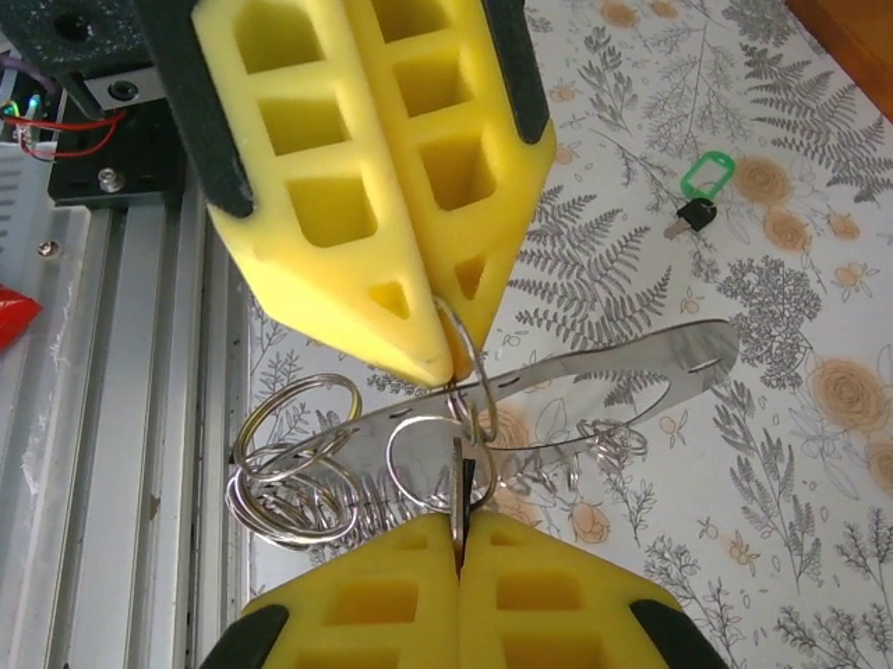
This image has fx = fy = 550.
If paint floods the photo upward from the bottom, does the green-headed key near (706, 173) stay clear of it longer than the aluminium rail near (126, 418)?
[A] yes
[B] no

[A] yes

Ranking the objects by how close they appear to the image's bottom edge, closest first, does the small dark key near (691, 213) rank above the aluminium rail near (126, 418)?
[A] no
[B] yes

[A] no

Would 'it's to the right of the aluminium rail near (126, 418)' be a correct hint for locating the green-headed key near (706, 173) in this photo?
[A] yes
[B] no

[A] yes

On a mirror-reversed display of this view, which side of the aluminium rail near (126, 418) would the green-headed key near (706, 173) show up on, right or left?
[A] left
[B] right

[A] left

For the small dark key near (691, 213) to stay on its side of the gripper but get farther away, must it move left or right in the camera's view?
[A] right
[B] left

[A] right

